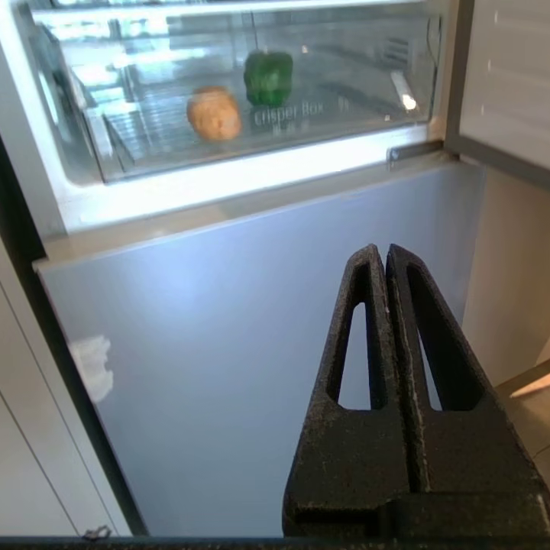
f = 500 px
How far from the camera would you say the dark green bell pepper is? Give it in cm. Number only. 60.7
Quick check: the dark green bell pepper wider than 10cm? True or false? false
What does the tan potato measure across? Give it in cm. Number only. 5.9
